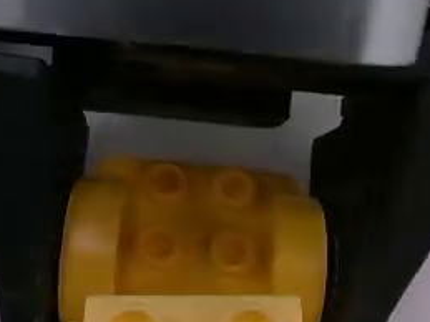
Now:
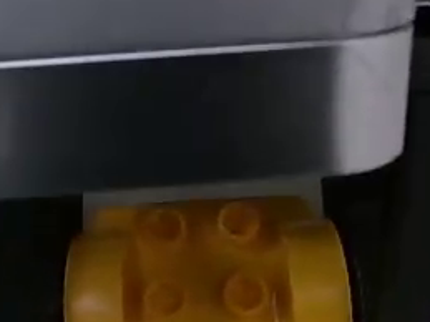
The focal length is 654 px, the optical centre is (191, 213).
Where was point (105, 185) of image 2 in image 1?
moved
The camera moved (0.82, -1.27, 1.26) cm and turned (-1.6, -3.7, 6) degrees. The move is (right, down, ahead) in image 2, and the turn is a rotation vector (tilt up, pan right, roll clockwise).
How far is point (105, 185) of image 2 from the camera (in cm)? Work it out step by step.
Match in image 1: it moved, so can't triangulate
Depth ≈ 7.0 cm
